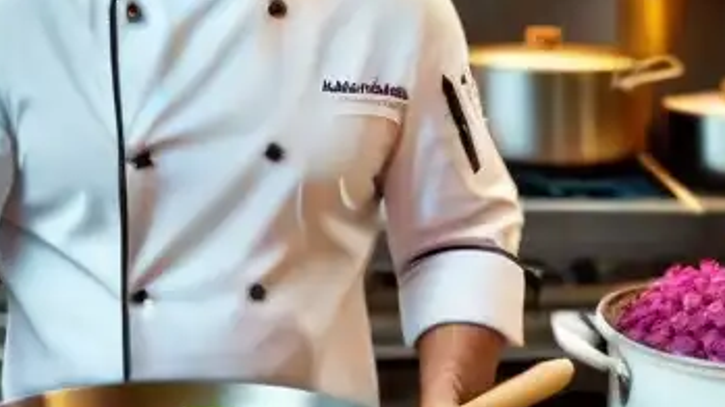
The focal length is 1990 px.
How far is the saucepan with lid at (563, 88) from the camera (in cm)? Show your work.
Edge pixels: (472, 70), (683, 70)
Physical size ~ 36.8 cm
Size in pixels = 683 - 472 = 211 px
Depth = focal length * physical size / size in pixels = 1990 * 36.8 / 211 = 347.1 cm
